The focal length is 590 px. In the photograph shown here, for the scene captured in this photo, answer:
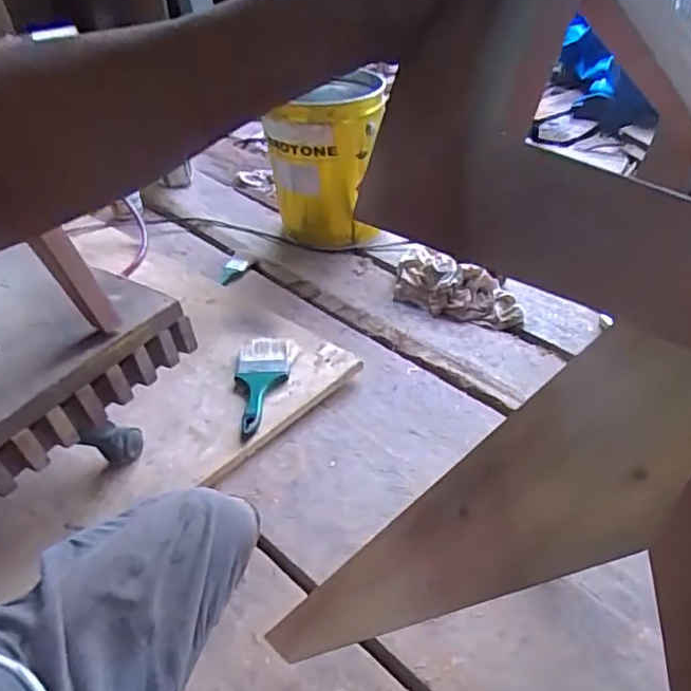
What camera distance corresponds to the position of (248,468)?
3.264ft

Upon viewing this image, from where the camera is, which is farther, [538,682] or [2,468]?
[2,468]

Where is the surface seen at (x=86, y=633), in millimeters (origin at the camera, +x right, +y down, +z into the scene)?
(-220, 250, 520)

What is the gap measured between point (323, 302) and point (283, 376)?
338 mm

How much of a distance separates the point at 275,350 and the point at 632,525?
917 mm

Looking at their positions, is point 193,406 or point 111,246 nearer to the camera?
point 193,406

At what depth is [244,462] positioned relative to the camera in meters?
1.007

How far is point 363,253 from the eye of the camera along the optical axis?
5.184 ft

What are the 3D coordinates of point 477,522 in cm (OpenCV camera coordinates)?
(8.5, 11.5, 36.4)

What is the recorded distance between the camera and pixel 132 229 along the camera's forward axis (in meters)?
1.786

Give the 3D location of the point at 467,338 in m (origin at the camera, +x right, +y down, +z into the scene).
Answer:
(0.271, -0.012, 1.287)

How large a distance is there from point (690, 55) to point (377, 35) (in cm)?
33.8

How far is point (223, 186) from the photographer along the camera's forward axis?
2016mm

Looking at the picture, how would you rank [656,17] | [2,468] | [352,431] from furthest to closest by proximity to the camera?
[352,431] → [2,468] → [656,17]

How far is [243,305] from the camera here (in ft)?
4.650

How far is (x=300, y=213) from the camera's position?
170.9 centimetres

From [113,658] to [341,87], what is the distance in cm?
137.3

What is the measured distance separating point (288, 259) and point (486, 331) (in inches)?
22.36

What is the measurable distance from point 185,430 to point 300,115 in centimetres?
78.0

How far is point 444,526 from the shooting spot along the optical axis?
383 millimetres

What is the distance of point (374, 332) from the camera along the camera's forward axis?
1.325 m

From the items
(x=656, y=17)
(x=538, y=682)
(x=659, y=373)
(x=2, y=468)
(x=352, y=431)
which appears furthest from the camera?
(x=352, y=431)

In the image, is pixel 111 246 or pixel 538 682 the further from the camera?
pixel 111 246
